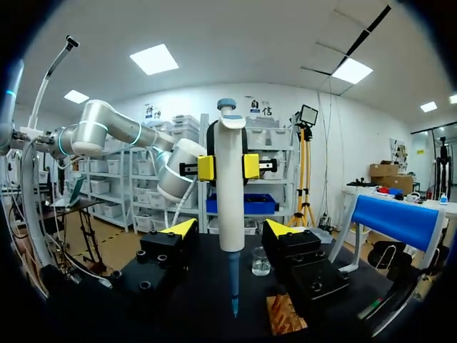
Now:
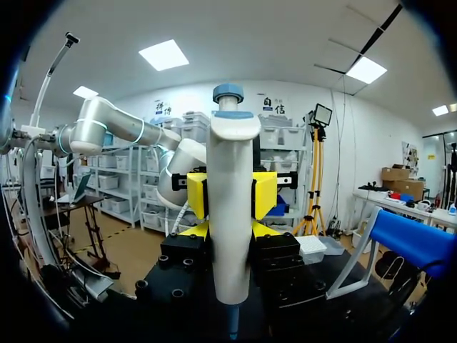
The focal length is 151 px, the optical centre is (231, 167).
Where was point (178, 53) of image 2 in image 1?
[169, 57]
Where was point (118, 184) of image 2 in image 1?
[110, 188]
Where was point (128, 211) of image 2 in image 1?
[120, 216]
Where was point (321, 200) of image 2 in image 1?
[310, 197]
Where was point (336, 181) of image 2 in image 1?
[324, 179]
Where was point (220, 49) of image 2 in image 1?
[209, 54]
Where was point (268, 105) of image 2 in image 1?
[256, 107]
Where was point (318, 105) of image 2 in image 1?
[303, 106]
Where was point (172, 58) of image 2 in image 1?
[162, 62]
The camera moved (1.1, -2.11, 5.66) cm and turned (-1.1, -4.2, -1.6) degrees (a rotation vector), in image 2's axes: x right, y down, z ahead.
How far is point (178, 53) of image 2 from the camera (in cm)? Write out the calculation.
Same point in image 1: (169, 57)
Lens distortion: too large to triangulate
Depth by eye ≈ 153.9 cm
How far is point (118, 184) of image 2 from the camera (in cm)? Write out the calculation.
Same point in image 1: (110, 188)
Lens distortion: too large to triangulate
Depth by eye ≈ 256.6 cm
